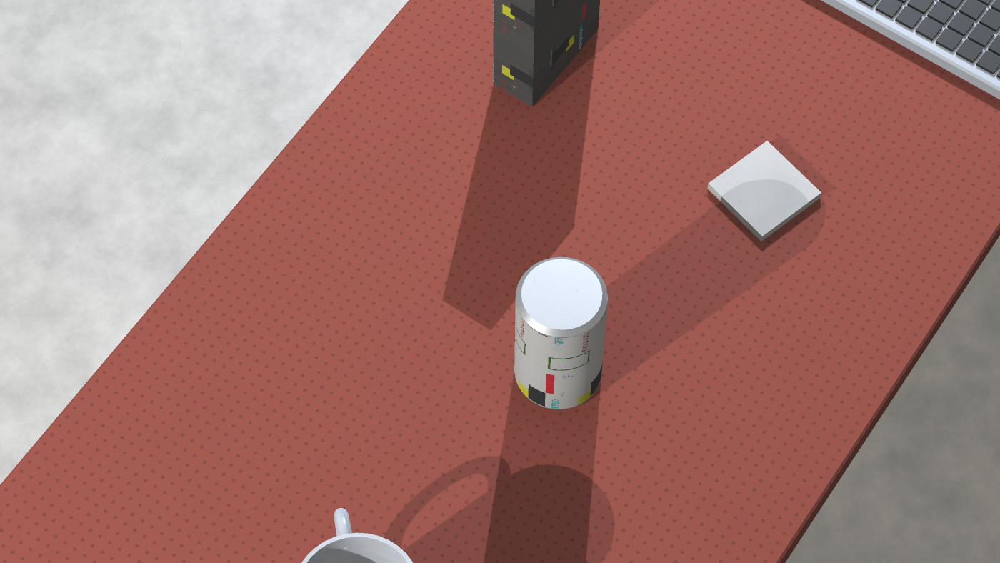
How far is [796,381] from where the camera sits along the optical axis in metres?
1.84

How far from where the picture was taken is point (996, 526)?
98.44 inches

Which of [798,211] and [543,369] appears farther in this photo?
[798,211]

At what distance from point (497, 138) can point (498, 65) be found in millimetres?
59

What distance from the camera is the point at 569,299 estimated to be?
1.73 metres

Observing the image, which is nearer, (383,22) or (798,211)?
(798,211)

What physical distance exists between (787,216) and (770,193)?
2.4cm

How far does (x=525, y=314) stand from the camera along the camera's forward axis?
5.672 ft

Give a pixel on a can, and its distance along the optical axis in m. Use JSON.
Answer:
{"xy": [559, 332], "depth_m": 1.722}

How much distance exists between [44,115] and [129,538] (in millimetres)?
1072

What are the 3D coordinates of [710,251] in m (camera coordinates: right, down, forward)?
(0.164, -0.023, 1.894)

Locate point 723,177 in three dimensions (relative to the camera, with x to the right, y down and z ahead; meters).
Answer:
(0.177, -0.082, 1.918)

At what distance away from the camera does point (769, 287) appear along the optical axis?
6.163 ft

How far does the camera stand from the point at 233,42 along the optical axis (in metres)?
2.80

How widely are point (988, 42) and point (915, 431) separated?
67.8 centimetres

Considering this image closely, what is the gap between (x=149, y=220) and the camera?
268.0 cm

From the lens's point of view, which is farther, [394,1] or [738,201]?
[394,1]

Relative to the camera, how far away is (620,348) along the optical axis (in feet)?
6.08
